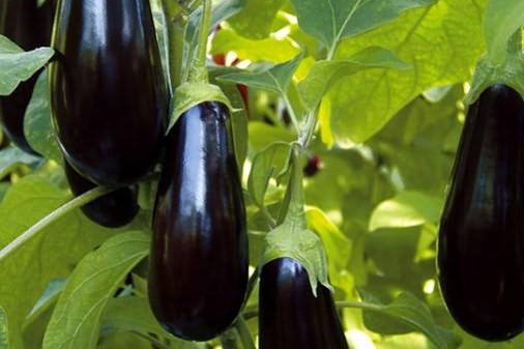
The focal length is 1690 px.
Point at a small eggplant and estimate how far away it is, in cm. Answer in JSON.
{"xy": [199, 229], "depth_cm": 119.1}
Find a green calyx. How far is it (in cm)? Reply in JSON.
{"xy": [297, 230], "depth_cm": 125.6}
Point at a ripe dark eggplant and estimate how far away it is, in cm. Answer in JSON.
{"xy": [108, 63], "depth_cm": 119.9}
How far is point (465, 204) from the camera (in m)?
1.273
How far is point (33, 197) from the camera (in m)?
1.529
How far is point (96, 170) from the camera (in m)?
1.216
